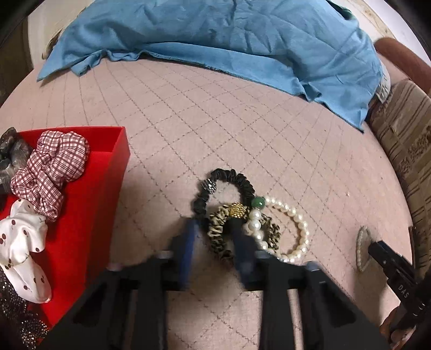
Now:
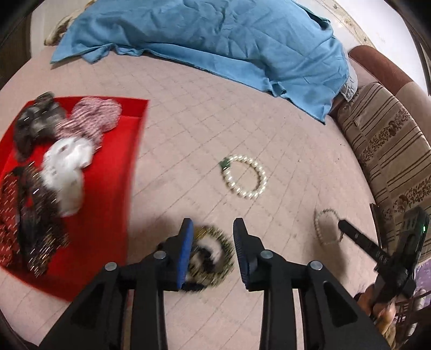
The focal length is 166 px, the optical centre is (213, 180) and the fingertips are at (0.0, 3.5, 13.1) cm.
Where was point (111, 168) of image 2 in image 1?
[74, 242]
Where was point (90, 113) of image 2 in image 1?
[47, 157]
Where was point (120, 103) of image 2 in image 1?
[84, 137]
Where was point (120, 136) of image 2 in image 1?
[89, 184]
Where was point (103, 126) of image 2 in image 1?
[60, 177]
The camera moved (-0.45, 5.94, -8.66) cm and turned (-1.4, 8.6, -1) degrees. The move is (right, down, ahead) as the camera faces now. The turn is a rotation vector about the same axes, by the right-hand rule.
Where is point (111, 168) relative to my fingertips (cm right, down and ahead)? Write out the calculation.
In image 1: (74, 242)
Lens distortion: too large to triangulate
Depth by eye ≈ 16.1 cm
Right of the camera ≈ -11.5 cm
Down from the camera ≈ -1.4 cm
From the fingertips = (right, down, depth) - fingertips = (-11.5, -1.4, 16.1) - (0.0, 3.5, 13.1) = (-11.5, -4.9, 3.0) cm
If I closed now, would that point be between the fingertips? no
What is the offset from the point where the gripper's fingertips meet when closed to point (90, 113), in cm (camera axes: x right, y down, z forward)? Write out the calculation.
In image 1: (47, 157)
Lens distortion: too large to triangulate
Depth by eye ≈ 15.1 cm
Right of the camera ≈ -15.3 cm
Down from the camera ≈ -8.4 cm
From the fingertips = (right, down, depth) - fingertips = (-15.3, -8.4, 15.1) - (0.0, 3.5, 13.1) = (-15.3, -11.9, 2.0) cm
If I closed now, would that point be between the fingertips? no
